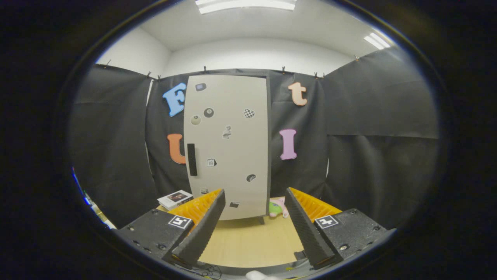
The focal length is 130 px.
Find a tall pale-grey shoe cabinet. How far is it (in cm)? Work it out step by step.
Position in the image: (227, 147)
Opposite edges: (184, 147), (268, 146)
Size in pixels = √((268 - 184)² + (147 - 146)²) = 84 px
Real size ≈ 33.8 cm
Distance = focal length × real size / size in pixels = 130 × 33.8 / 84 = 52.3 cm
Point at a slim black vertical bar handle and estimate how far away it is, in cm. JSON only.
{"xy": [192, 160], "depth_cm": 46.7}
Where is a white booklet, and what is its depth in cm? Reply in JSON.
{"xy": [175, 198], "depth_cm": 68.9}
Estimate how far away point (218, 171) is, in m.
0.492
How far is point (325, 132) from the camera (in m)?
1.115
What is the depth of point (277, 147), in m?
1.127
